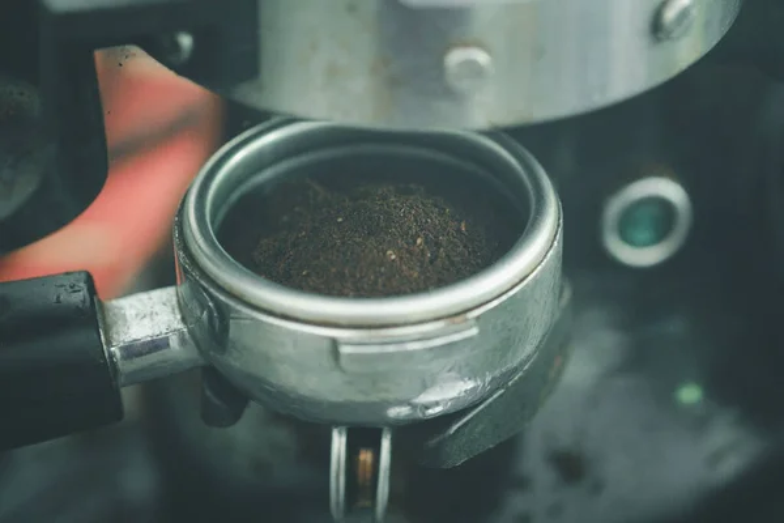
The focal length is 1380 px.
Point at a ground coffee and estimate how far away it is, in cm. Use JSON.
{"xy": [369, 236], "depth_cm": 26.1}
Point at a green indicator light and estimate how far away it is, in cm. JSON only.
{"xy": [647, 222], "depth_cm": 33.8}
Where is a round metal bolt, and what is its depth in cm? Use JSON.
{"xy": [468, 68], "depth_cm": 22.5}
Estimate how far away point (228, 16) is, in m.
0.226
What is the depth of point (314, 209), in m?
0.274
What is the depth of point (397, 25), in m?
0.222
